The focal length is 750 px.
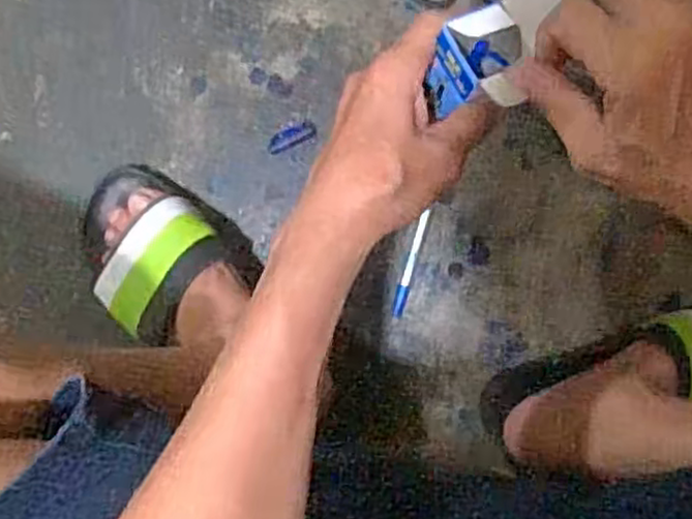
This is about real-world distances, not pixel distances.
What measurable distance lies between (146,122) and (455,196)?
0.27m

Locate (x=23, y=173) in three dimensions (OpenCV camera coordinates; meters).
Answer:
(-0.260, -0.072, 0.649)

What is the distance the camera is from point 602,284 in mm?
643

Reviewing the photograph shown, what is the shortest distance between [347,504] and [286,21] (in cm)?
39.5

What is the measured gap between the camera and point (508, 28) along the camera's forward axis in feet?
1.20

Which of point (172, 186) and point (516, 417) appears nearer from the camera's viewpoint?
point (516, 417)

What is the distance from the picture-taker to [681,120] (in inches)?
11.86

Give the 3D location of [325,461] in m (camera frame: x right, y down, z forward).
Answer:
(-0.013, 0.148, 0.561)

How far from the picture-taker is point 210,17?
2.106 feet

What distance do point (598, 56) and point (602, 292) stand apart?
1.238 feet

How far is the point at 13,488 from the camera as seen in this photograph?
1.080 ft

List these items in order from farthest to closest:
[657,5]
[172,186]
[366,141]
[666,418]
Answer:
[172,186], [666,418], [366,141], [657,5]

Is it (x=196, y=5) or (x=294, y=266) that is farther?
(x=196, y=5)

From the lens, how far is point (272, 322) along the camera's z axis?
1.101 feet

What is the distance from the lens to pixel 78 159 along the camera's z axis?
0.64 metres

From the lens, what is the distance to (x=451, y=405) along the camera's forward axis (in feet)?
2.10

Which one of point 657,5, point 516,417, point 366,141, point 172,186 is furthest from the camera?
point 172,186

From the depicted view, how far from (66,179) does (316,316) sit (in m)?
0.38

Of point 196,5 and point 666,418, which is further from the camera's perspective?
point 196,5

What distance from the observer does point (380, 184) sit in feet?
1.15

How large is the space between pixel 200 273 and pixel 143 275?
4.6cm

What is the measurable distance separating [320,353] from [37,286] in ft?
1.24

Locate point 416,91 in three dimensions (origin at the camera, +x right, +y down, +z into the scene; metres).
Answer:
(0.036, -0.084, 0.368)
